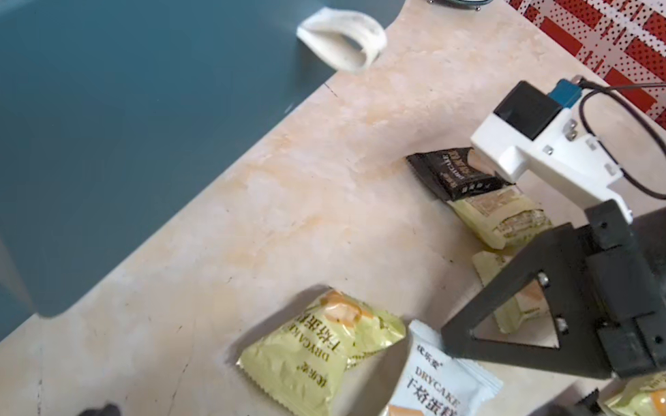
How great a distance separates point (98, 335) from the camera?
24.7 centimetres

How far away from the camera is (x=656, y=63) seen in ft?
1.831

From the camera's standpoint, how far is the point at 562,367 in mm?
221

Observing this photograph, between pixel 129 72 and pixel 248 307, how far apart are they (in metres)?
0.215

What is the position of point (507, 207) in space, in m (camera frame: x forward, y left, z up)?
(0.334, -0.126, 0.001)

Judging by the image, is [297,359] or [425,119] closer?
[297,359]

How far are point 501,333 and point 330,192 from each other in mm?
146

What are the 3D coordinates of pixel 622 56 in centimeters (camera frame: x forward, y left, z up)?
(58.5, -37.3, 18.5)

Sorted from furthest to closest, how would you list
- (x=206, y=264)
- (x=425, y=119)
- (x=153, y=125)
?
(x=425, y=119) > (x=206, y=264) > (x=153, y=125)

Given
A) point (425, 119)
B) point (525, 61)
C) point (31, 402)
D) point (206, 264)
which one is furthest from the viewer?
point (525, 61)

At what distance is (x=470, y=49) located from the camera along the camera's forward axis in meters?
0.515

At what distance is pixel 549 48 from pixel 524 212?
0.326 metres

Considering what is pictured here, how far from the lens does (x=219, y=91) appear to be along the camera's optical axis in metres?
0.105

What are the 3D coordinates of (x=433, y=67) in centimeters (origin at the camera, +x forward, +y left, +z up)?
(47.7, -10.6, 14.0)

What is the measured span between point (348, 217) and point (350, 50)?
213 mm

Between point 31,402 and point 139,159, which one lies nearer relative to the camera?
point 139,159

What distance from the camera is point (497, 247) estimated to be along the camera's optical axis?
0.325m

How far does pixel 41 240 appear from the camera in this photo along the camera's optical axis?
0.083 meters

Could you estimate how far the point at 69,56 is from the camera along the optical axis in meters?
0.065

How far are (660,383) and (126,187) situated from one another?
325 mm

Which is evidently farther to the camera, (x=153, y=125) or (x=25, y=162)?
(x=153, y=125)

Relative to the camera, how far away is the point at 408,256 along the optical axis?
0.327 meters

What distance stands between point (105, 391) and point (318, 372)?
0.106 m
